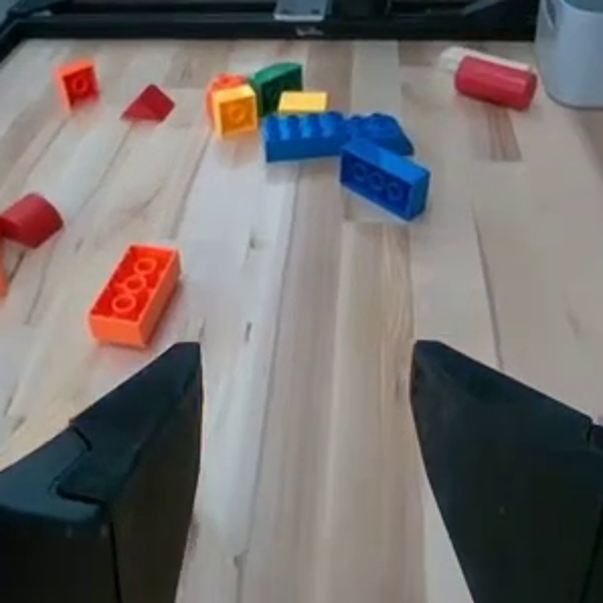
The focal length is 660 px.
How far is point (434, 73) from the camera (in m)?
0.603
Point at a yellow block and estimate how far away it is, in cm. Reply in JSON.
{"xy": [231, 100], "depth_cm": 52.7}
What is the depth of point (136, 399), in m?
0.083
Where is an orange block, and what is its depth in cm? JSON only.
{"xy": [132, 298], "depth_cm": 37.2}
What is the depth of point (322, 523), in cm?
29.0
